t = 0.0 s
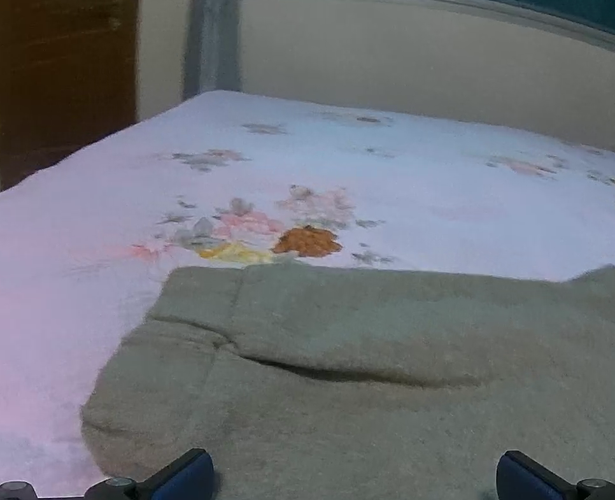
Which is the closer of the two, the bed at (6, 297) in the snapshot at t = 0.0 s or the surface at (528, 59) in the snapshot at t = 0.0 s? the bed at (6, 297) in the snapshot at t = 0.0 s
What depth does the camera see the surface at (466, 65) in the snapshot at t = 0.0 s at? 158.3 cm
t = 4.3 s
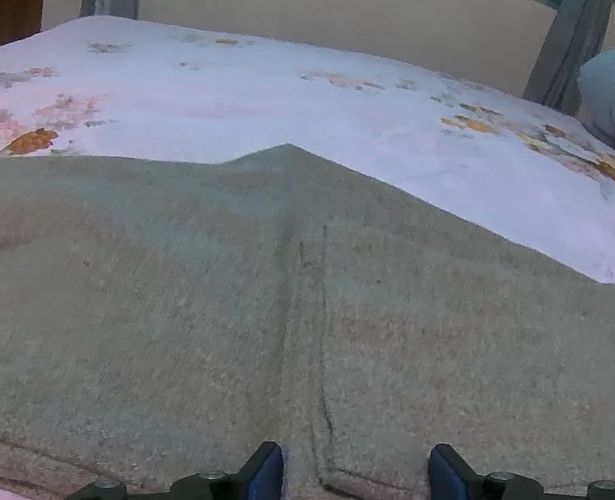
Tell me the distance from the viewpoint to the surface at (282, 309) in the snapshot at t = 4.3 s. 17.8 cm
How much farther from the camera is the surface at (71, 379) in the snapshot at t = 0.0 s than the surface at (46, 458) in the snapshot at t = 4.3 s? 10.9 cm
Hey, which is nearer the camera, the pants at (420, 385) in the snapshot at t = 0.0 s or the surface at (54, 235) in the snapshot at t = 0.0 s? the pants at (420, 385) in the snapshot at t = 0.0 s
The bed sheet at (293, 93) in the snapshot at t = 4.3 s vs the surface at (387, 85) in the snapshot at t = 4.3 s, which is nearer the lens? the bed sheet at (293, 93) in the snapshot at t = 4.3 s
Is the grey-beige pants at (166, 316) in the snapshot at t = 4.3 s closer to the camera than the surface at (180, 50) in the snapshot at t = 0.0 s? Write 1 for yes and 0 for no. 1
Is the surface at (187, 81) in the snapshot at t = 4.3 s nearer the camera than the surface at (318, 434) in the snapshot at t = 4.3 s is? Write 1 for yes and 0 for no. 0
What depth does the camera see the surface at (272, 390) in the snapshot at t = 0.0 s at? 16.9 cm
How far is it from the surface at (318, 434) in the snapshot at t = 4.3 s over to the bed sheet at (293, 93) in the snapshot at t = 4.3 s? 52.5 cm
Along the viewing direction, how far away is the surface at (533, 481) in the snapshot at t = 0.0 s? 10.2 cm
